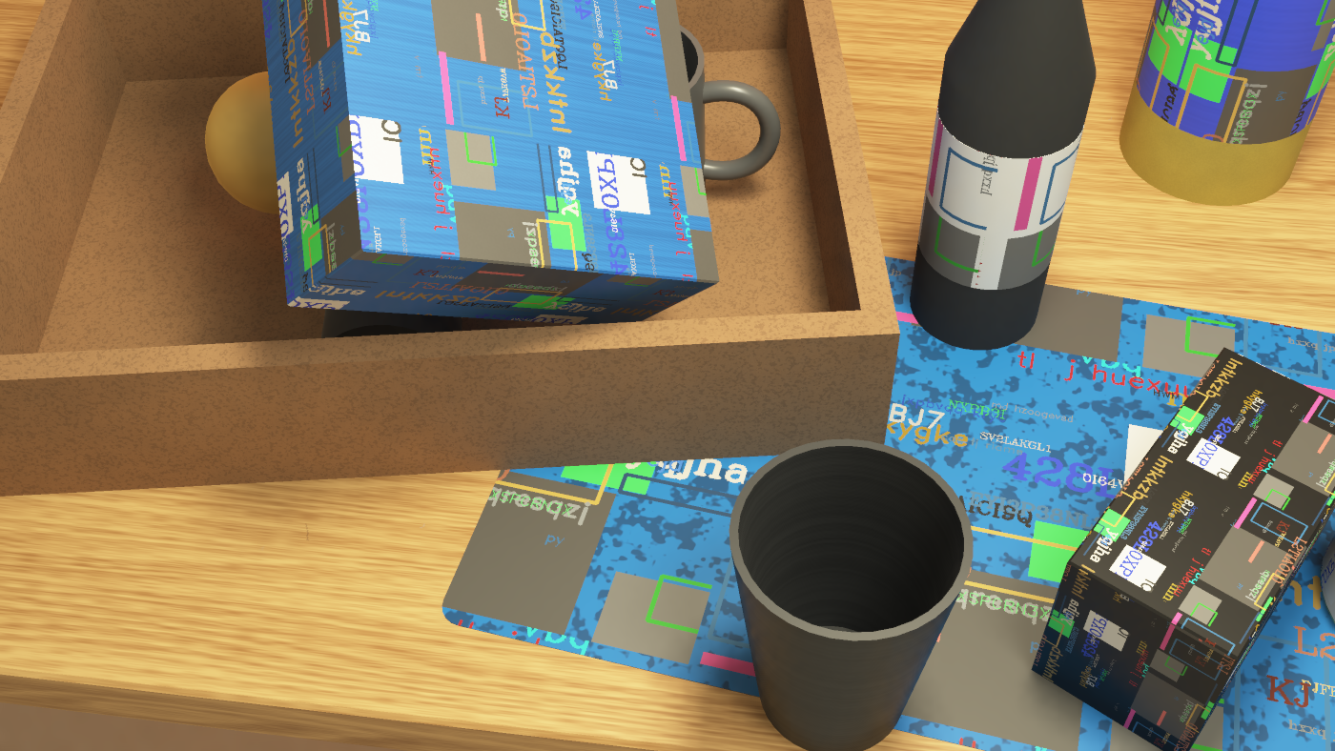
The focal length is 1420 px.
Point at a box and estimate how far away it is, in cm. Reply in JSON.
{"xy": [1194, 553], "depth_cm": 49.2}
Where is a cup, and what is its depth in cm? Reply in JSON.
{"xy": [845, 573], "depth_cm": 53.7}
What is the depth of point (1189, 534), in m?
0.497
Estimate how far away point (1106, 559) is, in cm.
49.1
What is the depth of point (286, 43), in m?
0.532
